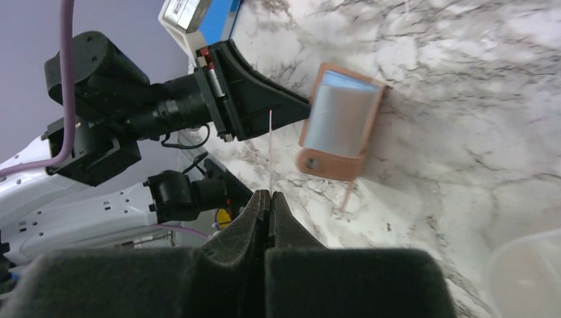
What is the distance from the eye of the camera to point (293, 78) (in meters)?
0.387

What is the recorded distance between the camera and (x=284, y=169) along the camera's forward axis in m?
0.428

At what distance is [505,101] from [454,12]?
0.081 meters

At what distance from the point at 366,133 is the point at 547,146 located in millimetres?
133

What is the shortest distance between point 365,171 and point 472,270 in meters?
0.129

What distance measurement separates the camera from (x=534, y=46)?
7.51 inches

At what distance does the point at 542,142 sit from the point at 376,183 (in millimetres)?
139

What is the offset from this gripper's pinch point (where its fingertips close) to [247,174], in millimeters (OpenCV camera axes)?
(-56, 6, 368)

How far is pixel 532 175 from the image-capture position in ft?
0.655

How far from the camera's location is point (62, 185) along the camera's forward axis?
317mm

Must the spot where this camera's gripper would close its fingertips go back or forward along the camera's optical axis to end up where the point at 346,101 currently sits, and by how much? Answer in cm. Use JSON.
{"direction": "forward", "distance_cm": 12.6}

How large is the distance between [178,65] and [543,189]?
0.717m

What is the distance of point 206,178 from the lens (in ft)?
2.055

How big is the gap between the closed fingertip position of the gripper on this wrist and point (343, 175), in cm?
15.9

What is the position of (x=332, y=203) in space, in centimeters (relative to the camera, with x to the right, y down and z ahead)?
(6.3, 5.3, 35.8)

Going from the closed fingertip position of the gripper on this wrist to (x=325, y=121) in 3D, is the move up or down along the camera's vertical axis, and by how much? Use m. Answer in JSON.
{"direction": "up", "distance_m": 0.057}

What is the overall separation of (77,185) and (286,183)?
26.2cm

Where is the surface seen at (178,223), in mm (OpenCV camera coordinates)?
(-196, 119, 541)

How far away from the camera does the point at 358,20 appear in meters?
0.296

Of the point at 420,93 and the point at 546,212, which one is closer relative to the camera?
the point at 546,212

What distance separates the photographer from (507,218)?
0.214 m

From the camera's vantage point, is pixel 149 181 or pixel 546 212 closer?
pixel 546 212

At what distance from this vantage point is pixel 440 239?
25.6cm

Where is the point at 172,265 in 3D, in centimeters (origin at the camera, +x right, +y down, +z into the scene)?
(-1.2, 1.2, 3.3)

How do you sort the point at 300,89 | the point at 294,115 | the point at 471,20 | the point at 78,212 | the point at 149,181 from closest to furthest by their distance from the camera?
the point at 471,20, the point at 294,115, the point at 300,89, the point at 78,212, the point at 149,181

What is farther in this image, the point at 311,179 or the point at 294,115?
the point at 311,179

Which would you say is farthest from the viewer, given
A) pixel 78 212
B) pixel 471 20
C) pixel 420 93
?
pixel 78 212
